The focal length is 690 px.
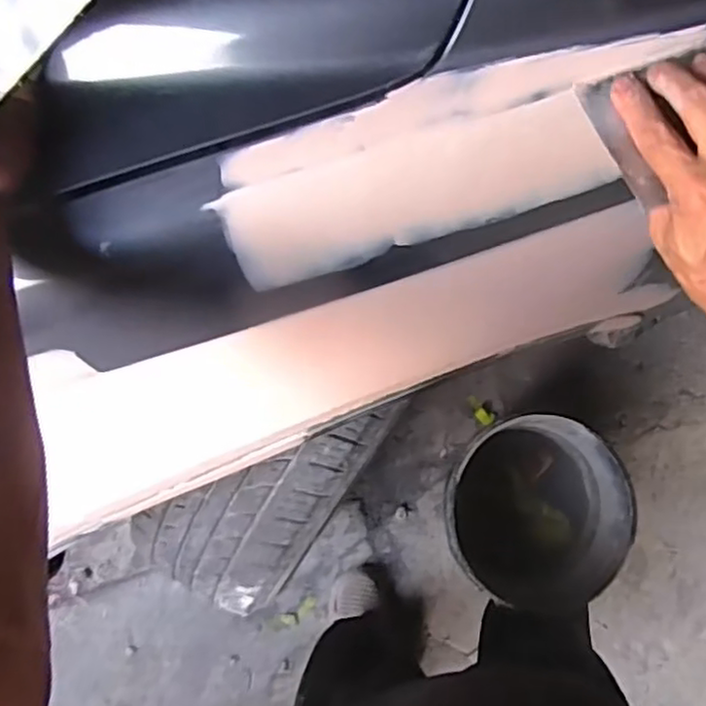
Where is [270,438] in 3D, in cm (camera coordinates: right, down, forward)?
(-6.1, 6.9, 55.9)

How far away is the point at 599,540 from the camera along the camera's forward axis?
1139mm

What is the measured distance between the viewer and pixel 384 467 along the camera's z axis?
1376mm

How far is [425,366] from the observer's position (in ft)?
1.829

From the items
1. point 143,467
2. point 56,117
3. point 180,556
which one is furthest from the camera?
point 180,556

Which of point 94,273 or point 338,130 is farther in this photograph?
point 94,273

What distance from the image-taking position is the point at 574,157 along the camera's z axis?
446 mm

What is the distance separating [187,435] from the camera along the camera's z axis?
552mm

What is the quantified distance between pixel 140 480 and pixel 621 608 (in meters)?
1.047

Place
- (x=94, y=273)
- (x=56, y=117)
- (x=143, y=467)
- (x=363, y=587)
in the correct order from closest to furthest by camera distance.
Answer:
(x=56, y=117)
(x=94, y=273)
(x=143, y=467)
(x=363, y=587)

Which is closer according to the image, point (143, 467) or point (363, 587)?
point (143, 467)

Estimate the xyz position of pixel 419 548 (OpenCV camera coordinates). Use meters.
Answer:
(0.141, 0.391, 1.346)

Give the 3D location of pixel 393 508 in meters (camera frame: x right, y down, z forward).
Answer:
(0.090, 0.310, 1.358)

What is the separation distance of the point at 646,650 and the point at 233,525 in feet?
3.017

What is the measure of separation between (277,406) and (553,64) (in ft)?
1.031

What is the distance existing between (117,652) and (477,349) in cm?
108.4

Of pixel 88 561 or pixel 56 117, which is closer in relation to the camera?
pixel 56 117

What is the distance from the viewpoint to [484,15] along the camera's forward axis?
39.2 cm

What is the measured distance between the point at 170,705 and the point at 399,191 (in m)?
1.247

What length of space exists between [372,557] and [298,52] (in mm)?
1089

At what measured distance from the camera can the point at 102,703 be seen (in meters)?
1.324

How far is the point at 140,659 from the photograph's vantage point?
4.378ft

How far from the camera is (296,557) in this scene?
79.2cm
